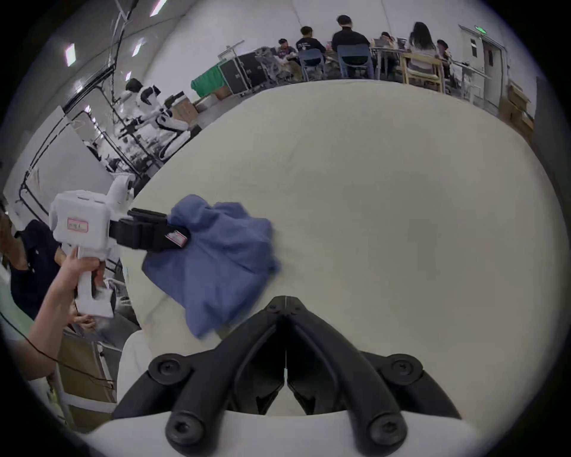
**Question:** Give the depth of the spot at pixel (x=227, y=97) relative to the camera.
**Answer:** 536.9 centimetres

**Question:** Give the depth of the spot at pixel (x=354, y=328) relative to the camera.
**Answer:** 16.2 centimetres

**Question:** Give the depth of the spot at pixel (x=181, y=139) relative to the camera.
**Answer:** 181.0 centimetres

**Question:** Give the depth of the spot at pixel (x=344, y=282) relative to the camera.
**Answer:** 19.5 centimetres

